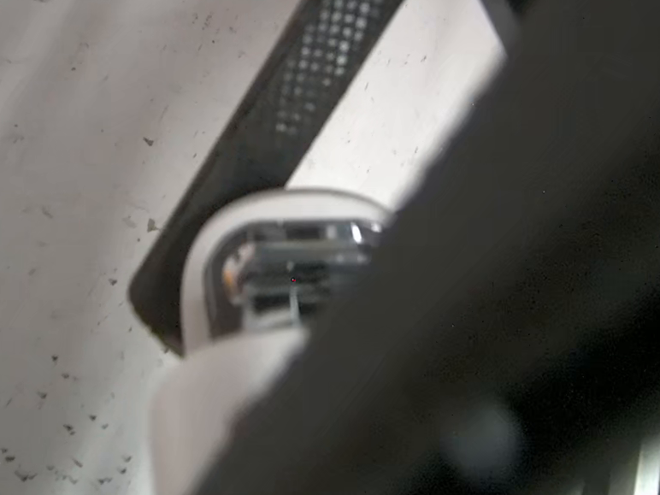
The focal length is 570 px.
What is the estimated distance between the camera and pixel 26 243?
0.165m

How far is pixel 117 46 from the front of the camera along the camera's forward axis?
18.0 cm

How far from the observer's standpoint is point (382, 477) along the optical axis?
41mm

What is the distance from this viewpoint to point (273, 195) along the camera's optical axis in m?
0.074

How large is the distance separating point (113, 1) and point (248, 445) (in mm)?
177

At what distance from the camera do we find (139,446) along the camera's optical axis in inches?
6.63

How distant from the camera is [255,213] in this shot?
0.240ft

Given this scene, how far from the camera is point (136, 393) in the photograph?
17.0cm

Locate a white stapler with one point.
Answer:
(208, 397)

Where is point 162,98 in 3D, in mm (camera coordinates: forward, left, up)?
(182, 55, 46)

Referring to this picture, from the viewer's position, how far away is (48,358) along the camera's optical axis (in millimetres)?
164

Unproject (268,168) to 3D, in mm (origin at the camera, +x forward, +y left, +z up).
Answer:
(72, 8, 10)
